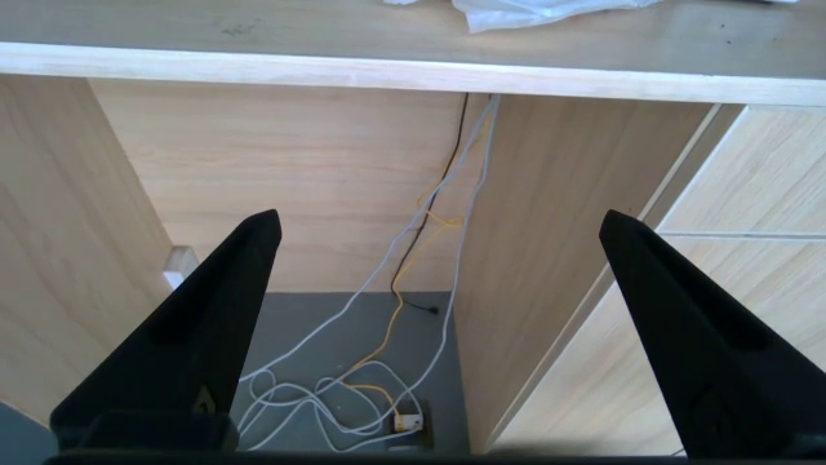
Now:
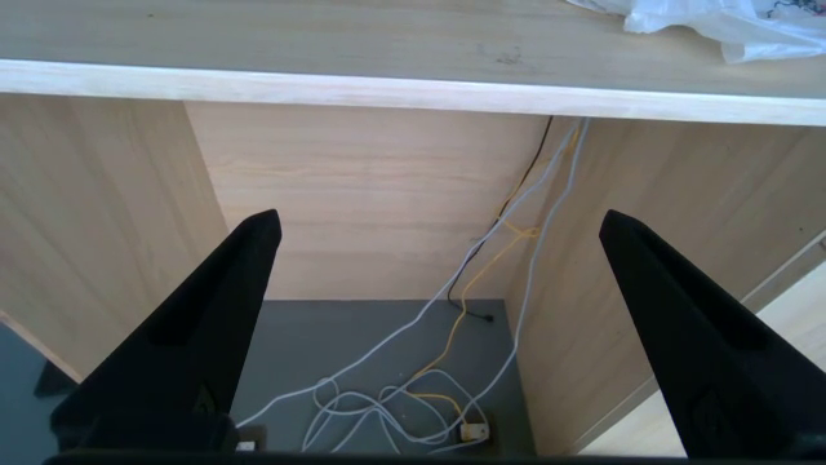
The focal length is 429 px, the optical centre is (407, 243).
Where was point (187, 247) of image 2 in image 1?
[101, 236]
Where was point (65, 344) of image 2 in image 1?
out of view
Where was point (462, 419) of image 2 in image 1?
[394, 409]
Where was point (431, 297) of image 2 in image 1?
[376, 289]
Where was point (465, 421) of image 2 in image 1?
[397, 412]
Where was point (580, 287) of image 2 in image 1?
[496, 276]
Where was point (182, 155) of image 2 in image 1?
[92, 144]
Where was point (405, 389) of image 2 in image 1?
[342, 380]
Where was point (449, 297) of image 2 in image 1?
[392, 289]
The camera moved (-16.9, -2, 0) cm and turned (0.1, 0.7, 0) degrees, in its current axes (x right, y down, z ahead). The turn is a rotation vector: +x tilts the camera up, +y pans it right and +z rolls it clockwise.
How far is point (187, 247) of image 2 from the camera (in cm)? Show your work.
In image 1: (101, 236)
Lens distortion: small
Corrected for the turn = (101, 236) rotated by (-0.1, -0.7, 0) degrees = (93, 237)
Disparity in x = 93 - 187 = -94 px
Pixels from centre = 93 - 407 = -314 px
Depth = (focal length · move right - pixels from centre · move ahead) / disparity = (429 · (-16.9) - (-314) · 0) / (-94) = (-7250.1 - 0) / (-94) = -7250.1 / (-94) = 77.1 cm
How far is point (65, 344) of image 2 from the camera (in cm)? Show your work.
In image 1: out of view, so can't triangulate
Estimated depth ≈ 48.7 cm
